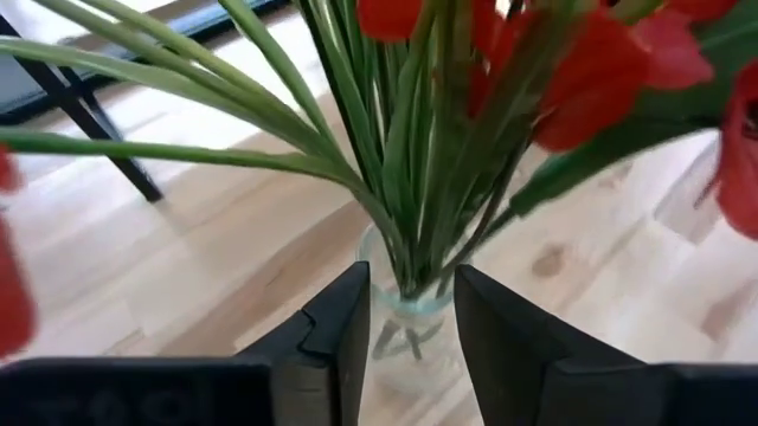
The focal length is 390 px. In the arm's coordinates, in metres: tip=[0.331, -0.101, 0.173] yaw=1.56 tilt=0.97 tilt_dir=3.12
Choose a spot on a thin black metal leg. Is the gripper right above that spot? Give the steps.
Thin black metal leg: at (82, 113)
Going straight down, the gripper lands at: (391, 400)
Gap right in the picture ≈ -0.216 m
Gap up in the picture ≈ 0.163 m
Picture right, in the arm's axes = (cos(yaw), sin(yaw)) = (cos(1.56), sin(1.56)) = (0.011, 1.000)
Picture up, in the arm's axes = (-sin(yaw), cos(yaw)) = (-1.000, 0.011)
Move = gap right · picture right + gap up · picture up = -0.216 · (0.011, 1.000) + 0.163 · (-1.000, 0.011) = (-0.165, -0.214) m
Goal = tip + move = (0.331, -0.101) + (-0.165, -0.214) = (0.166, -0.315) m
Length of the move = √((-0.165)² + (-0.214)²) = 0.270 m
Lined up (within 0.02 m)? 0.270 ≥ 0.02, so no
